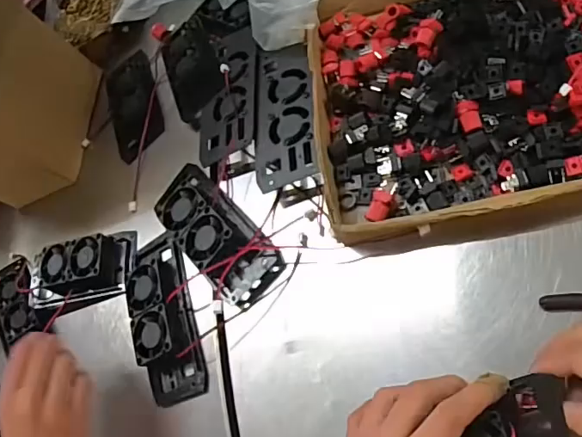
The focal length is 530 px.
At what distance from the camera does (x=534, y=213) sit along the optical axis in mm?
337

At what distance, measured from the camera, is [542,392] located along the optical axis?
0.27m

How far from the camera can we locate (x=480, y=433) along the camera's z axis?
0.905 feet

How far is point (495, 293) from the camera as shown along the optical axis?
0.35 m

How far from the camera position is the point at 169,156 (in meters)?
0.51

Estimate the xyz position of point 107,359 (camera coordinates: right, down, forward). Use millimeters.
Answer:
(-184, 118, 476)

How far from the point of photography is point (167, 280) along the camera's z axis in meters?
0.45

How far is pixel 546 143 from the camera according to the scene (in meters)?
0.34

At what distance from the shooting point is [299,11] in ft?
1.45

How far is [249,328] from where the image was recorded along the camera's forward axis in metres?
0.42
